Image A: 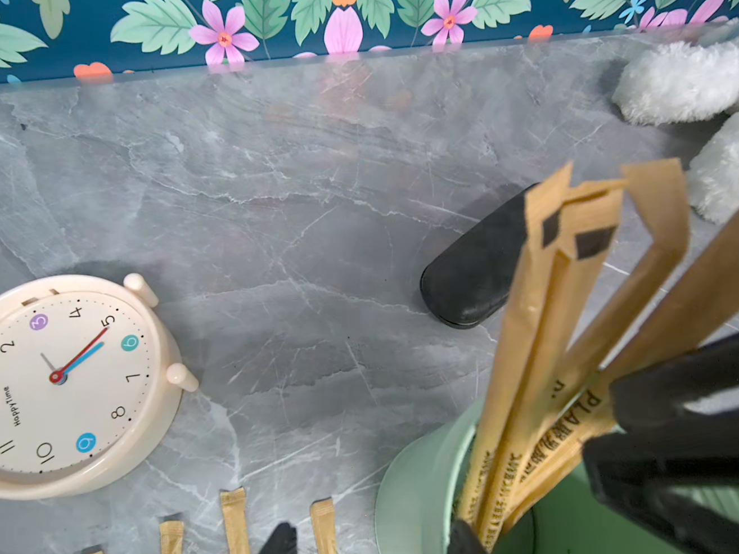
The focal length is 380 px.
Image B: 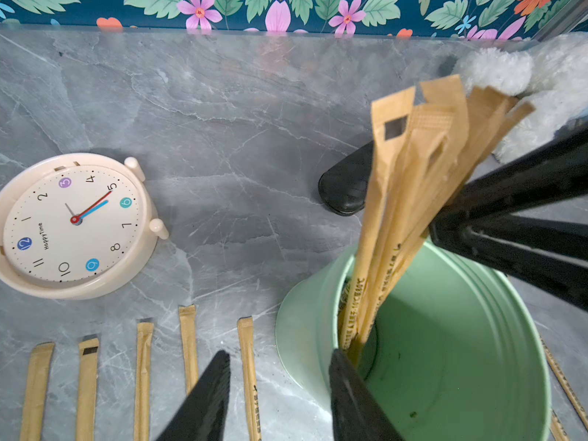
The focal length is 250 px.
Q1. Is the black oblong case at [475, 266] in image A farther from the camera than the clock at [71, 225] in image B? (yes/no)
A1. Yes.

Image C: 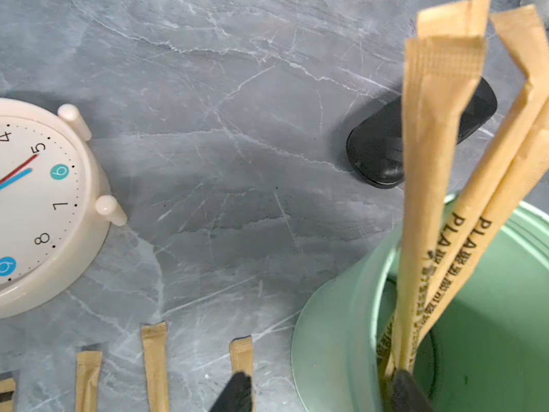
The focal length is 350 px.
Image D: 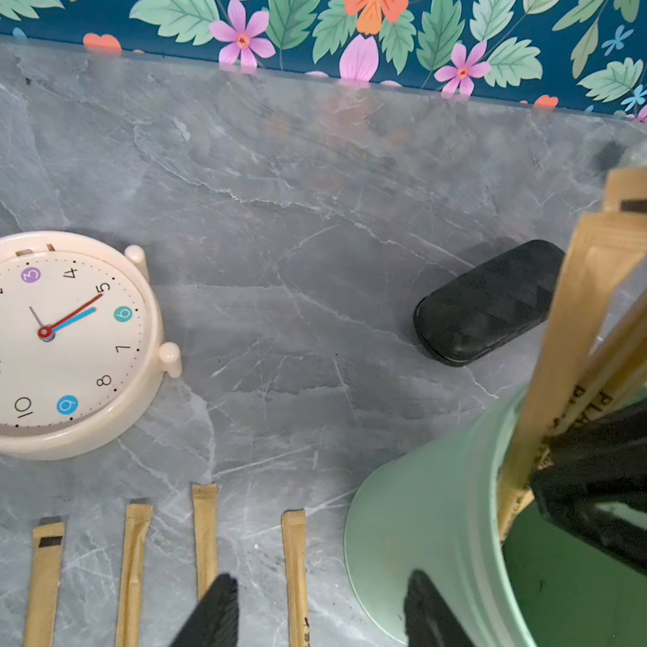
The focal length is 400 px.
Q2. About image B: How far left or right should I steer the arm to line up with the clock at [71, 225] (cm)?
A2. 18.7 left

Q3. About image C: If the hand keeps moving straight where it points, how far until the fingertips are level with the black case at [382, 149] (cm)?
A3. 19.4

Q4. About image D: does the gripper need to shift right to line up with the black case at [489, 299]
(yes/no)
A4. Yes.

